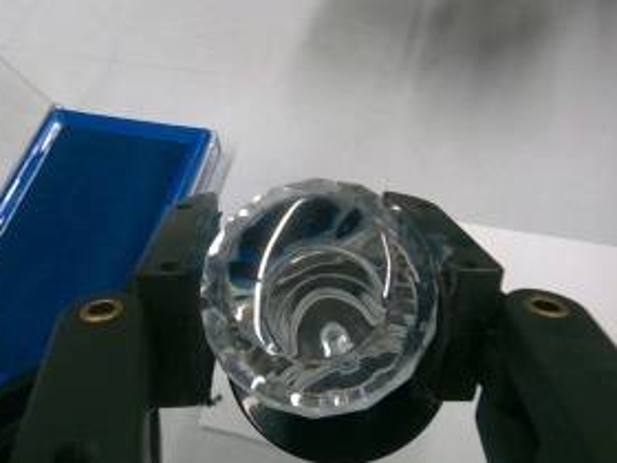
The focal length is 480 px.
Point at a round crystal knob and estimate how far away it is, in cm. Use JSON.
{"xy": [318, 287], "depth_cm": 8.8}
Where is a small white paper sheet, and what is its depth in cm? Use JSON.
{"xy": [576, 270], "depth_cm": 18.9}
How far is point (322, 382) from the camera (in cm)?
7.8
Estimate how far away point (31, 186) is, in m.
0.215
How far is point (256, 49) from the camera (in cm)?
26.1
